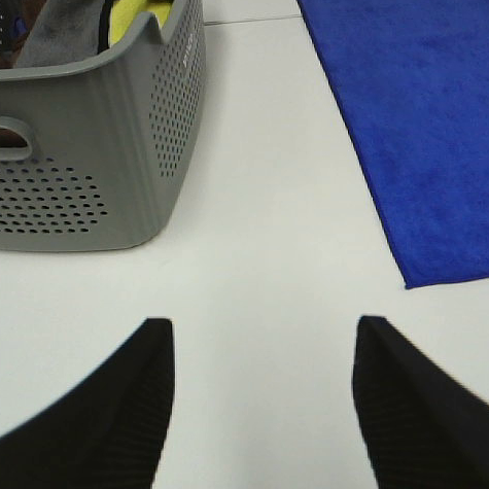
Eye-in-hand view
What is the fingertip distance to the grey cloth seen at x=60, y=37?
I estimate 389 millimeters.

